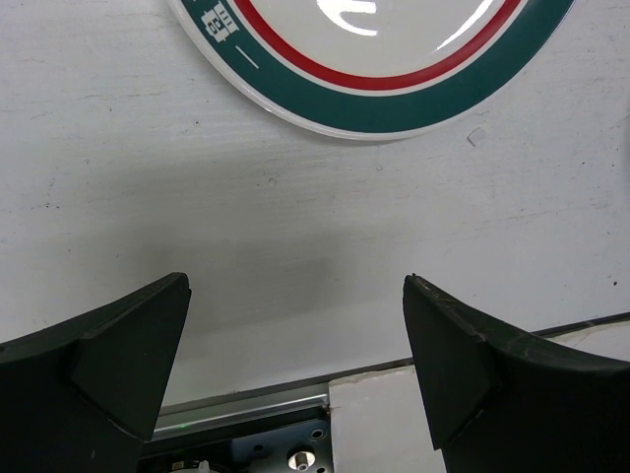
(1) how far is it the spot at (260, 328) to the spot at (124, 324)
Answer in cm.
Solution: Close to 12.9 centimeters.
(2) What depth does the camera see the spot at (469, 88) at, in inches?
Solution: Close to 6.8 inches.
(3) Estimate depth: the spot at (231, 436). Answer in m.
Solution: It's roughly 0.251 meters from the lens.
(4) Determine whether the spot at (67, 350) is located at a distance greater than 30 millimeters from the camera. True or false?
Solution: True.
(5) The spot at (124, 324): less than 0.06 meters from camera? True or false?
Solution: False.
